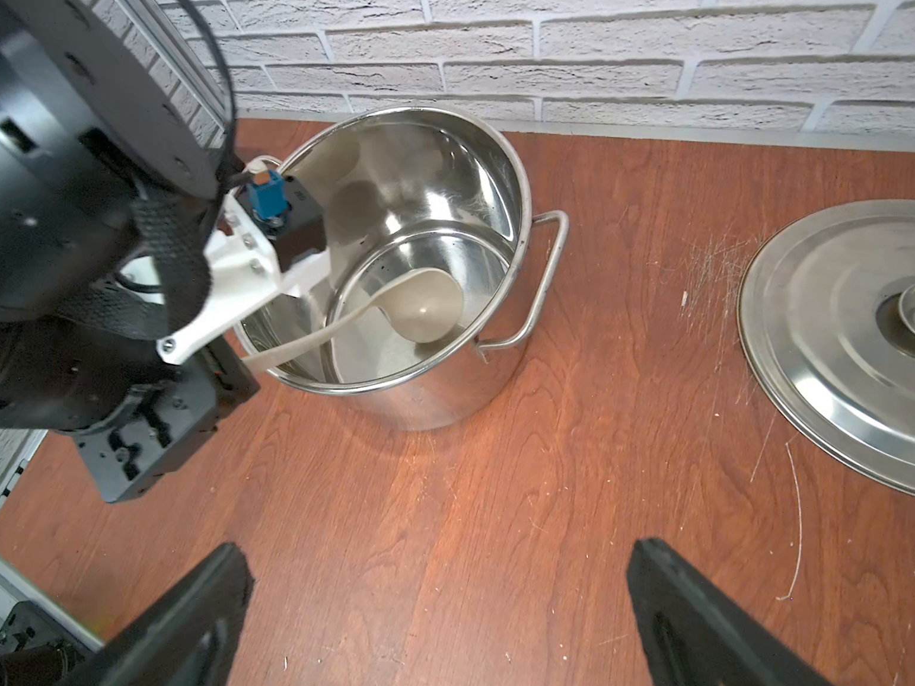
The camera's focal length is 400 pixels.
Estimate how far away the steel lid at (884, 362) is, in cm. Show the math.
Real size ~ 25.6 cm
Opposite edges: (884, 200), (884, 482)
Size in pixels = 482 - 200 = 282 px
Depth = focal length * real size / size in pixels = 400 * 25.6 / 282 = 36.3 cm
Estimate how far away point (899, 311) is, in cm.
33.8
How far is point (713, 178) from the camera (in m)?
0.46
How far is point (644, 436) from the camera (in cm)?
37.2
